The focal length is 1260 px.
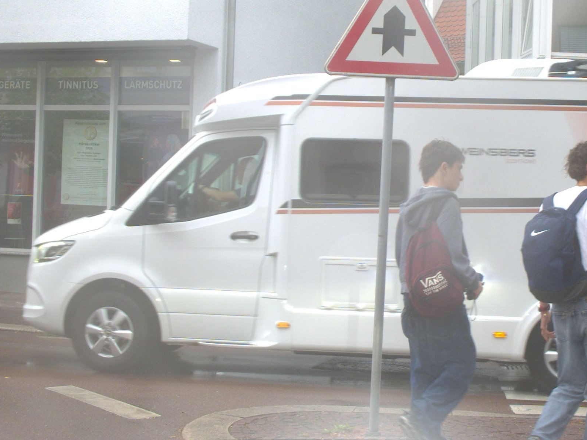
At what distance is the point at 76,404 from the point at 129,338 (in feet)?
6.08

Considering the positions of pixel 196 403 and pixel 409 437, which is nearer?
pixel 409 437

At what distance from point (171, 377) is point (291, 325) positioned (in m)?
1.11

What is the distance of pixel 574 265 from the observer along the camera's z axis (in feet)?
20.1

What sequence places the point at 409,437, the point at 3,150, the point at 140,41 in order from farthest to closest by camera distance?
the point at 3,150 → the point at 140,41 → the point at 409,437

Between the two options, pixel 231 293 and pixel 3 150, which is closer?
pixel 231 293

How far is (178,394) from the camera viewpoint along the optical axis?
10.5 meters

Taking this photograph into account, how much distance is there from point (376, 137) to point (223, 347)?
2223 millimetres

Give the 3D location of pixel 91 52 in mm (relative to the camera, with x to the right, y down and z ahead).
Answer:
(-2708, -2237, 16921)

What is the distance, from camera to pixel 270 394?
1036 cm

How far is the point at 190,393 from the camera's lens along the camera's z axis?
9.96m

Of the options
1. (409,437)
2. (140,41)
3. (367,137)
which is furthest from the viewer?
(140,41)

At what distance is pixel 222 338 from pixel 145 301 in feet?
2.42

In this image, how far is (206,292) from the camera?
10772mm

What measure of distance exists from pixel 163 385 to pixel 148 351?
1.29 feet

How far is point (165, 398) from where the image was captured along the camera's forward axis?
9471 millimetres

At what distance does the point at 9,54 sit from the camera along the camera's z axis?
17230mm

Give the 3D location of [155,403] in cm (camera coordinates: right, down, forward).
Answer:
(-118, 155, 1071)

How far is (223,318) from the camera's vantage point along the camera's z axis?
10.7m

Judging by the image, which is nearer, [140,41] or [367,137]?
[367,137]

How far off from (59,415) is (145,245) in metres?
2.43

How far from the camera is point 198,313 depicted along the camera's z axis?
424 inches

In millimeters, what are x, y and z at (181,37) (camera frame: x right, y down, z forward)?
(-1390, -2255, 15661)
